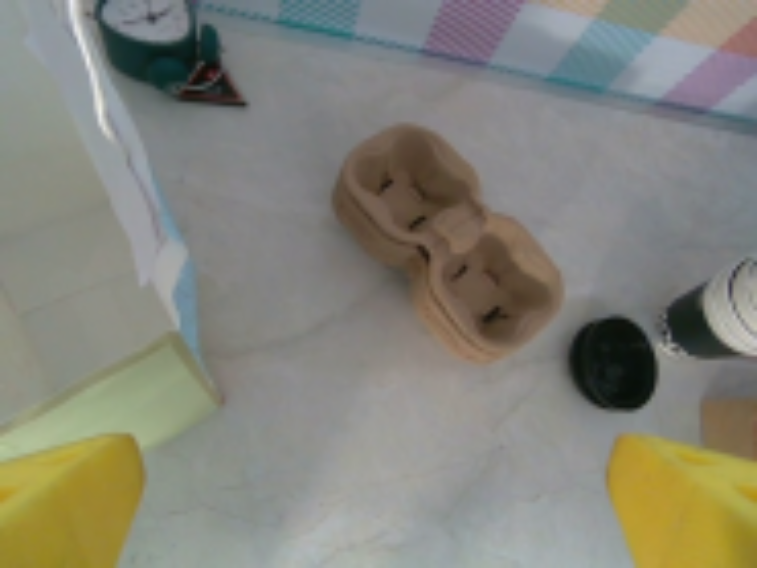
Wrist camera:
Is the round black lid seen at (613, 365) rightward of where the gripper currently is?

yes

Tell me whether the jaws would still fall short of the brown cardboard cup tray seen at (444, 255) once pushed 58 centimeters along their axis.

no

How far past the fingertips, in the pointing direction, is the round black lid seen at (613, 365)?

~31.0 centimeters

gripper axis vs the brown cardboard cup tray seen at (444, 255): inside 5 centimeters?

no

